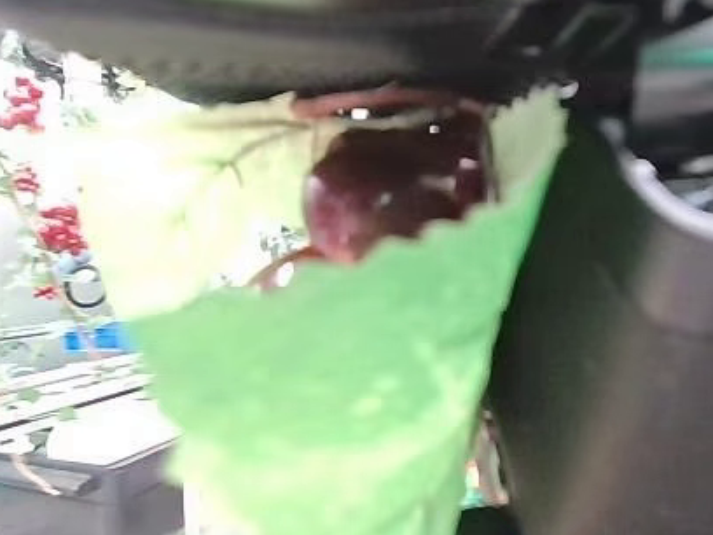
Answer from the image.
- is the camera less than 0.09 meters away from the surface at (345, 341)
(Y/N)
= Y
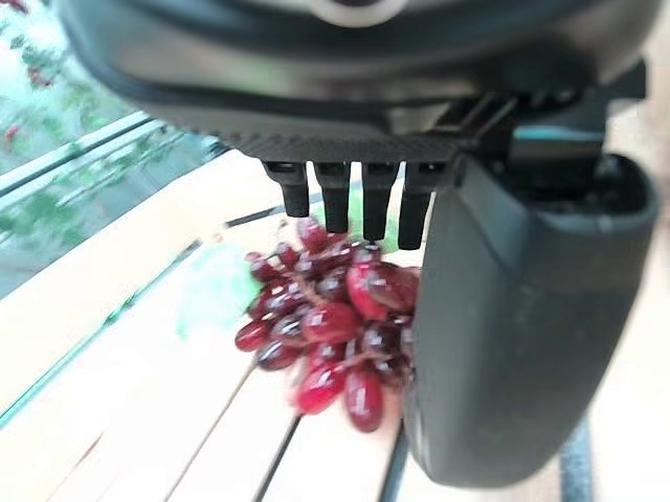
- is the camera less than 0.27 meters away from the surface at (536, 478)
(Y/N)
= Y
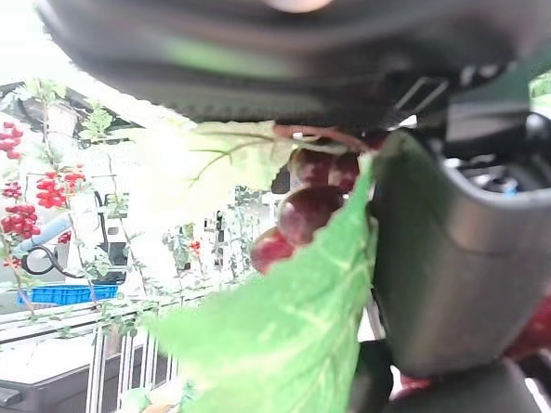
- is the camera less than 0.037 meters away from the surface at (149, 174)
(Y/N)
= N
